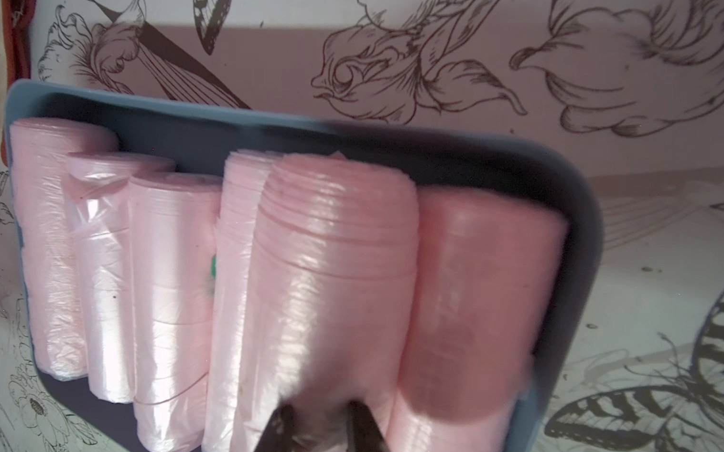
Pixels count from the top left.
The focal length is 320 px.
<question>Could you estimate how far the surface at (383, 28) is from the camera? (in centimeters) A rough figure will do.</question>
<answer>The surface at (383, 28) appears at a camera distance of 13 cm.</answer>
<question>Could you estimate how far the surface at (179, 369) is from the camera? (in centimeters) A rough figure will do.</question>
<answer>The surface at (179, 369) appears at a camera distance of 14 cm.</answer>
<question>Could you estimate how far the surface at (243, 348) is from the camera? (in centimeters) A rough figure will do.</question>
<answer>The surface at (243, 348) appears at a camera distance of 10 cm.</answer>
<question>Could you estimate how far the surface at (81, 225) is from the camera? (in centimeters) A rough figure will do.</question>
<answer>The surface at (81, 225) appears at a camera distance of 14 cm.</answer>
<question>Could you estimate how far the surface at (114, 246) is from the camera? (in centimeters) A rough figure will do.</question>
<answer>The surface at (114, 246) appears at a camera distance of 14 cm.</answer>
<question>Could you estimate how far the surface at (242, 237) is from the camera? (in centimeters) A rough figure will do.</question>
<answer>The surface at (242, 237) appears at a camera distance of 12 cm.</answer>
